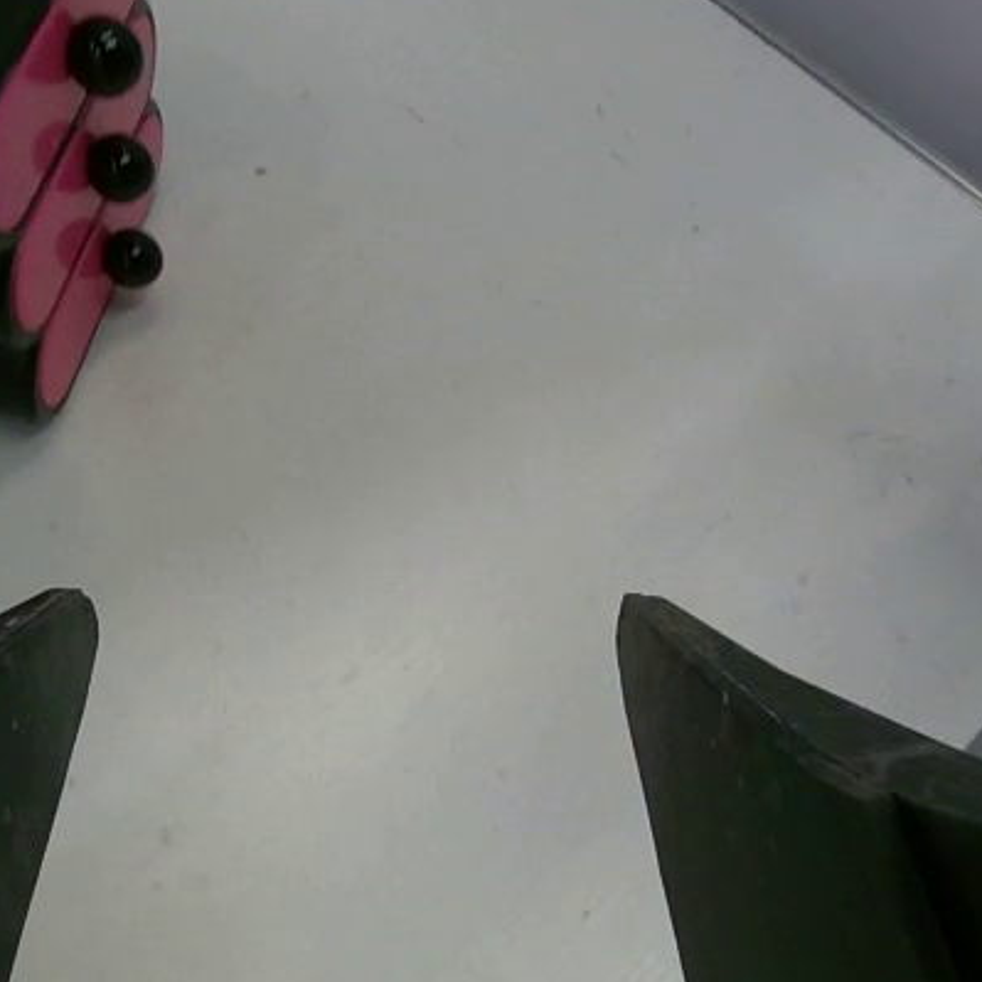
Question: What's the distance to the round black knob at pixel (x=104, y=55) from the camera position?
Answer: 14.7in

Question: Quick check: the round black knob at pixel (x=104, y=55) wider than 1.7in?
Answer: no

